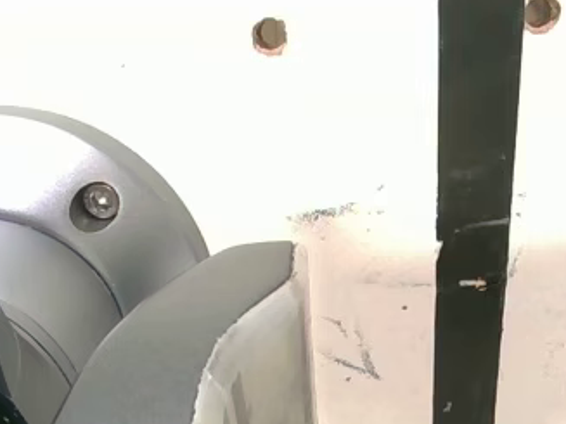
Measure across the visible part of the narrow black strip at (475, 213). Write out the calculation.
Actual span ≈ 2.0 cm
Endpoints: (436, 211), (509, 216)
Span in the image = √((509 − 436)² + (216 − 211)²) = 73 px
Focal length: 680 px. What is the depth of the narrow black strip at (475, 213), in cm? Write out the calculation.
Depth = focal length × actual span / span in the image = 680 × 2.0 / 73 = 18.6 cm
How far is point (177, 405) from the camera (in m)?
0.080
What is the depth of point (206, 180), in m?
0.184
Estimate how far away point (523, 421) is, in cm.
22.2
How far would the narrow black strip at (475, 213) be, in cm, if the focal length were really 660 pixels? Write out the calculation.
Depth = focal length × actual span / span in the image = 660 × 2.0 / 73 = 18.1 cm
